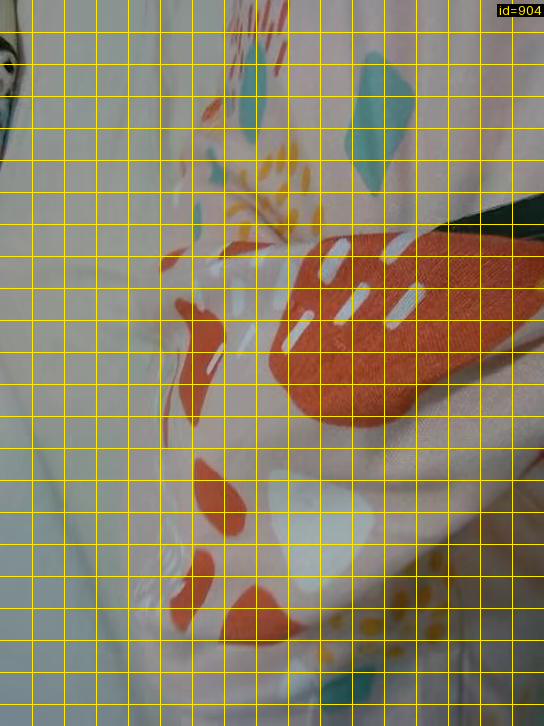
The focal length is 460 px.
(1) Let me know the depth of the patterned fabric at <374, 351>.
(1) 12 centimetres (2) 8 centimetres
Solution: (2) 8 centimetres
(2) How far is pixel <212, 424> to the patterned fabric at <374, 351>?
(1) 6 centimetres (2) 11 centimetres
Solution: (1) 6 centimetres
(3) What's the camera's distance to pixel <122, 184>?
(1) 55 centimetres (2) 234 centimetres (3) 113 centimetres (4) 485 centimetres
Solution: (1) 55 centimetres
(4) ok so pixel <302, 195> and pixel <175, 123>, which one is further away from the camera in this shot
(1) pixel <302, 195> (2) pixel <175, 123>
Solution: (2) pixel <175, 123>
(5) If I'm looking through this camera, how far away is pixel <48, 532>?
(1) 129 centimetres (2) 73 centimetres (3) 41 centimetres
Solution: (2) 73 centimetres
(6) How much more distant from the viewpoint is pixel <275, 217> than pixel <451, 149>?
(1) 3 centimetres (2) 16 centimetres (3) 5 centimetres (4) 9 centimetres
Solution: (3) 5 centimetres
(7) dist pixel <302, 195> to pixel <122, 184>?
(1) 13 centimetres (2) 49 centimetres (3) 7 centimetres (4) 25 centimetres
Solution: (2) 49 centimetres
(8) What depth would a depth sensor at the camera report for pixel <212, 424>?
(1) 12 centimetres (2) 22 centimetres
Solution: (1) 12 centimetres
